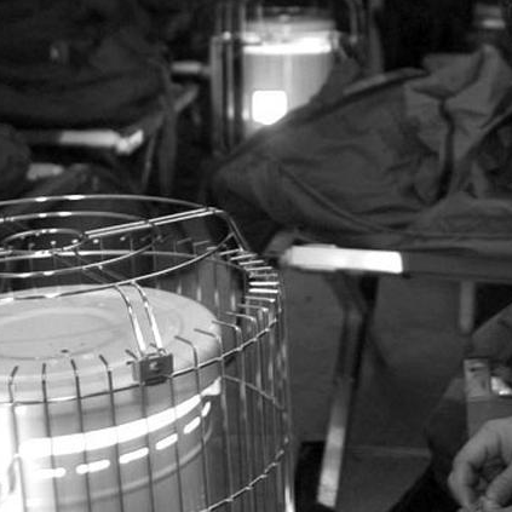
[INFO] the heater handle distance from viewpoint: 137 cm.
